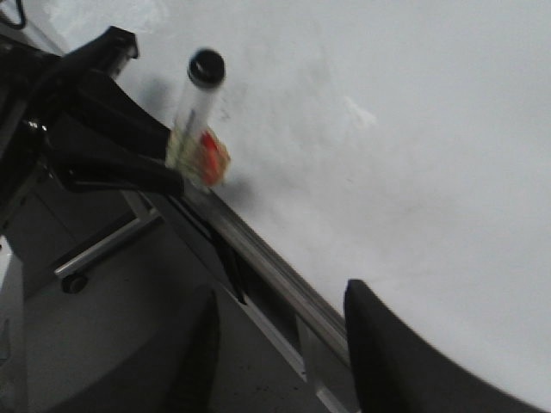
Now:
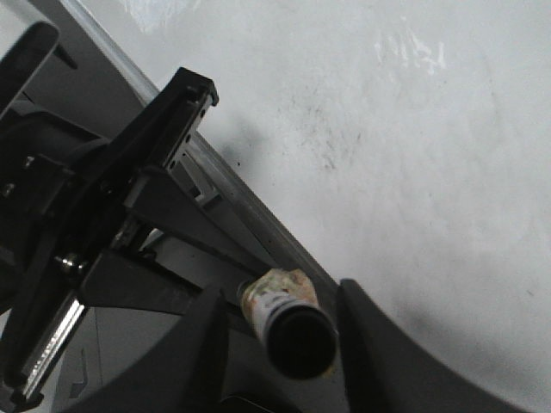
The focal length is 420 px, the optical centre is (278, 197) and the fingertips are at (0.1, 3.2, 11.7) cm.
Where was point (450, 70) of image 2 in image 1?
[296, 34]
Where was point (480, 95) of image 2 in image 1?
[314, 49]
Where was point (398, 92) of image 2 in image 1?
[266, 53]
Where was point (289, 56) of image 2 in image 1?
[194, 36]
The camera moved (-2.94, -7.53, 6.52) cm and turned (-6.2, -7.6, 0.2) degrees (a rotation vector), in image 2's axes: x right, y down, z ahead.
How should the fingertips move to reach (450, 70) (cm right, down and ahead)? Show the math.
Match in image 1: (296, 34)
Lens distortion: small
Corrected for the turn = (296, 34) rotated by (6.2, 7.6, -0.2) degrees = (354, -24)
Shift in x = 354 - 450 = -96 px
Pixels from centre = 354 - 278 = 76 px
Depth = (focal length · move right - pixels from centre · move ahead) / shift = (420 · (-2.94) - 76 · 6.52) / (-96) = (-1234.8 - 495.52) / (-96) = -1730.32 / (-96) = 18.0 cm
Right of the camera = (x - centre x) · depth / focal length = (450 - 278) · 18.0 / 420 = 7.4 cm
Down from the camera = (y - centre y) · depth / focal length = (70 - 197) · 18.0 / 420 = -5.4 cm
From the fingertips = (right, down, depth) - fingertips = (7.4, -5.4, 18.0) - (0.1, 3.2, 11.7) = (7.3, -8.6, 6.3) cm
Between the fingers? no
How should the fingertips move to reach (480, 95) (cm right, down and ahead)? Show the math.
Match in image 1: (314, 49)
Lens distortion: small
Corrected for the turn = (314, 49) rotated by (6.2, 7.6, -0.2) degrees = (374, -8)
Shift in x = 374 - 480 = -106 px
Pixels from centre = 374 - 278 = 96 px
Depth = (focal length · move right - pixels from centre · move ahead) / shift = (420 · (-2.94) - 96 · 6.52) / (-106) = (-1234.8 - 625.92) / (-106) = -1860.72 / (-106) = 17.6 cm
Right of the camera = (x - centre x) · depth / focal length = (480 - 278) · 17.6 / 420 = 8.5 cm
Down from the camera = (y - centre y) · depth / focal length = (95 - 197) · 17.6 / 420 = -4.3 cm
From the fingertips = (right, down, depth) - fingertips = (8.5, -4.3, 17.6) - (0.1, 3.2, 11.7) = (8.4, -7.5, 5.9) cm
Between the fingers? no
